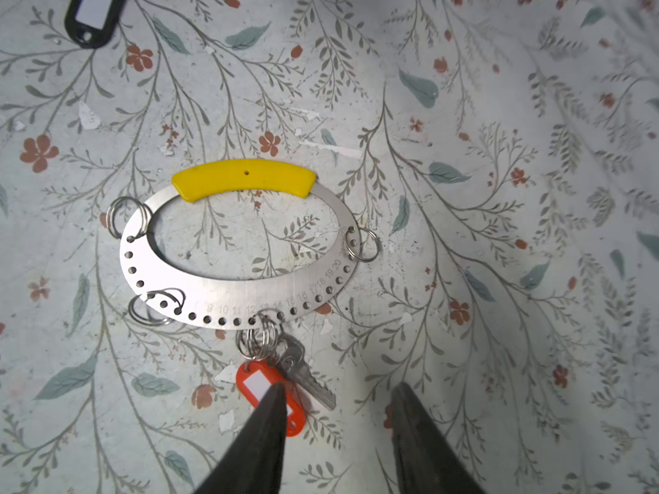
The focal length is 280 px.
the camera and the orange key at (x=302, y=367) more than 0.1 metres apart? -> yes
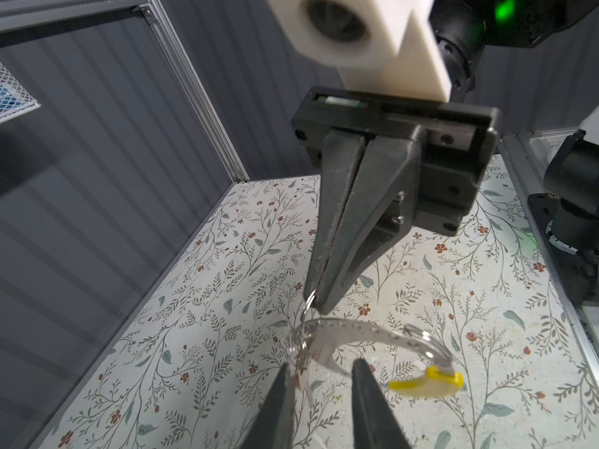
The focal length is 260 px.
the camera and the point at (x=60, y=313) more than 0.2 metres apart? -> yes
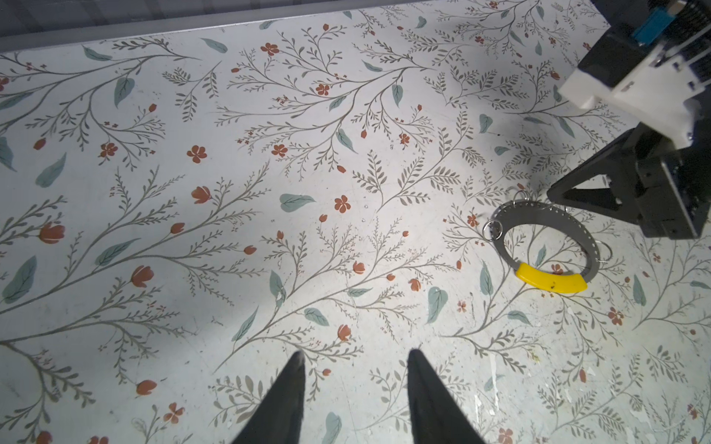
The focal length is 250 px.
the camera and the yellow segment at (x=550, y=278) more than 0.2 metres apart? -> yes
